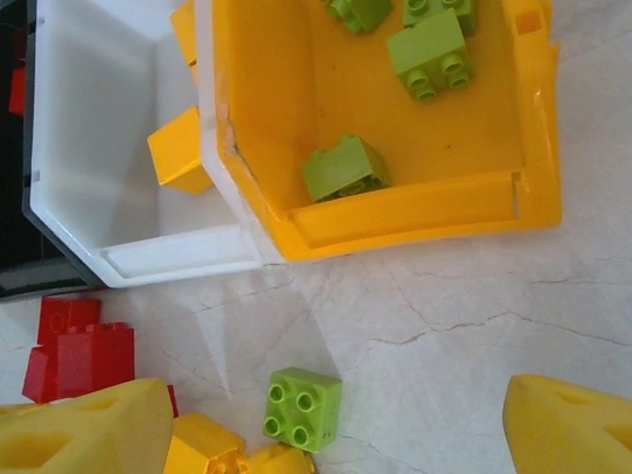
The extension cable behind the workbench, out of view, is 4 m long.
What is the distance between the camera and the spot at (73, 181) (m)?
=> about 0.250 m
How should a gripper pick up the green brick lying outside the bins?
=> Close the fingers gently on two opposite flat sides of the brick and lift it straight up.
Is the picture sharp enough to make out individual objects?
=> Yes, it is a little soft and grainy, but the individual objects are easy to make out.
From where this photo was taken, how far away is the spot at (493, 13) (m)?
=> about 0.213 m
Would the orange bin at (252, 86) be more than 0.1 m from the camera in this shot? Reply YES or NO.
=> YES
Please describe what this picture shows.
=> Toy building bricks in red, yellow and green lie on a pale veined surface and inside open bins, with yellow gripper fingers at the bottom edge.
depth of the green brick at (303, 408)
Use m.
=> about 0.217 m
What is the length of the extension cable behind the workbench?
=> The extension cable is 4 m long.
